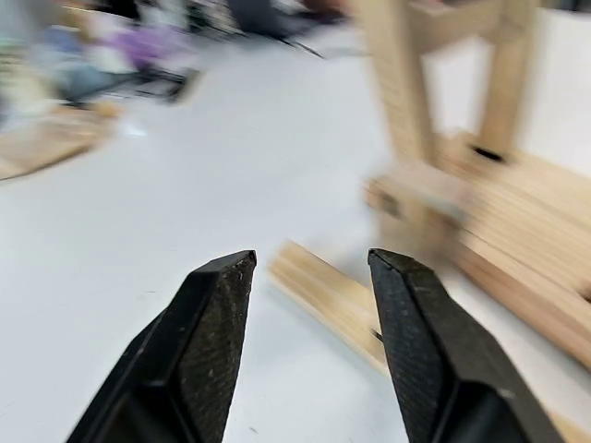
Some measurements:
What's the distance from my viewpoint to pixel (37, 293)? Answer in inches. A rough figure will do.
approximately 10 in
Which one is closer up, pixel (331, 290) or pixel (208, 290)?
pixel (208, 290)
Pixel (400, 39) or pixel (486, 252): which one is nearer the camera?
pixel (400, 39)
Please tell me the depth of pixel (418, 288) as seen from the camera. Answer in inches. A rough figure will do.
approximately 3 in
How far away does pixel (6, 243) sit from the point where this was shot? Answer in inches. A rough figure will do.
approximately 12 in
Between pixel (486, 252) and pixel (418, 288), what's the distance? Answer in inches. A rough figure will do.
approximately 6 in
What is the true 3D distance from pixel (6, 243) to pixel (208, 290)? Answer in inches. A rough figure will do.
approximately 16 in
